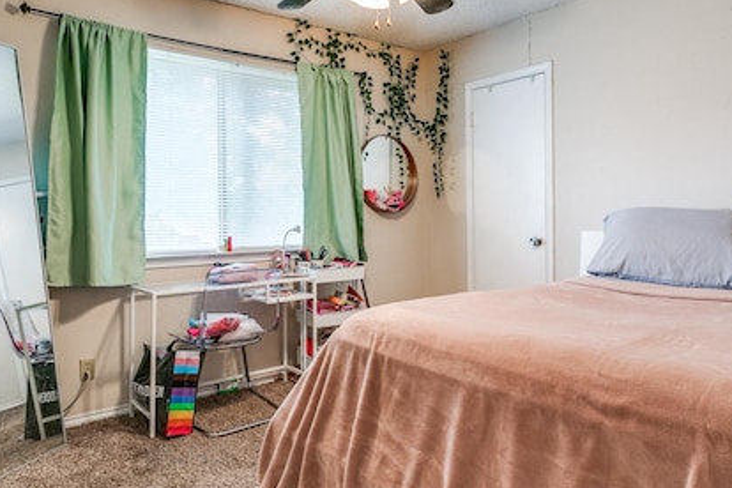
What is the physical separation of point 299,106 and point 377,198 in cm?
95

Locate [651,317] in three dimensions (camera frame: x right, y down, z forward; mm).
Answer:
(899, 228, 1699)

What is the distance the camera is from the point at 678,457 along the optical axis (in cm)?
95

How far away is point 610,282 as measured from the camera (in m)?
2.46

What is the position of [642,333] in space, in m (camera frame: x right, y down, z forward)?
(0.72, 0.23, 1.41)

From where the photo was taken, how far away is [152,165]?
3.16 meters

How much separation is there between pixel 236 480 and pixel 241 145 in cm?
208

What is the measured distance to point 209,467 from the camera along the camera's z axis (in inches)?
91.6

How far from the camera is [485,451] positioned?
125cm

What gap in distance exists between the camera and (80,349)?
283cm

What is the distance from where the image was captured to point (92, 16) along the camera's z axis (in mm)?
2801

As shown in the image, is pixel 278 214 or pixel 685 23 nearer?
pixel 685 23

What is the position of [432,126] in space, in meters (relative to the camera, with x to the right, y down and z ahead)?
(0.54, -0.96, 4.28)

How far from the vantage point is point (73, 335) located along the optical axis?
2.81m

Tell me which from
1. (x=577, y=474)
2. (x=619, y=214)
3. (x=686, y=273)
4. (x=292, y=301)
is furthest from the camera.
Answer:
(x=292, y=301)

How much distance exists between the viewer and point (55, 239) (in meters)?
2.65

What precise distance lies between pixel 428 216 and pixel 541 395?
330 centimetres

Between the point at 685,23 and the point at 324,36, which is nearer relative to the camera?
the point at 685,23

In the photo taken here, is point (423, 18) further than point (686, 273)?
Yes

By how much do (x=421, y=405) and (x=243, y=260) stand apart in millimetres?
2282

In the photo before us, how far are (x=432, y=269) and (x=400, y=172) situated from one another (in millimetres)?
853

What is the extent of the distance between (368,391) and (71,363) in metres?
2.00

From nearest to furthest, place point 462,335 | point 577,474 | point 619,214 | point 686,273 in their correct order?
1. point 577,474
2. point 462,335
3. point 686,273
4. point 619,214
